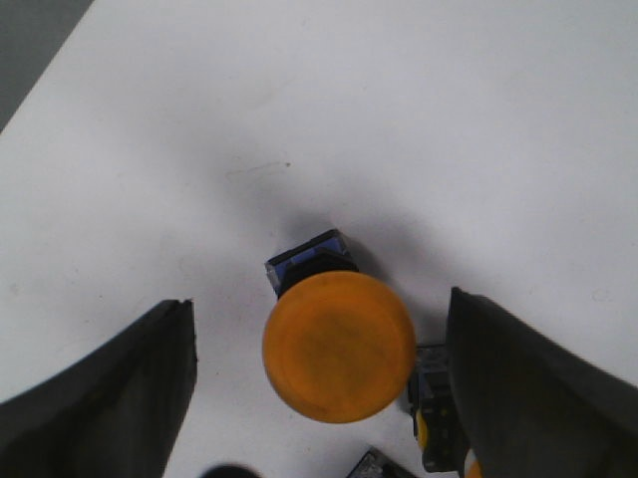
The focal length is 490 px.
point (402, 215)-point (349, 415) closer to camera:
point (349, 415)
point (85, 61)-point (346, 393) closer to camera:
point (346, 393)
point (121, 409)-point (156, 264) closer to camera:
point (121, 409)
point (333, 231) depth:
18.5 cm
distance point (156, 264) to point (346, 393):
10.2 cm
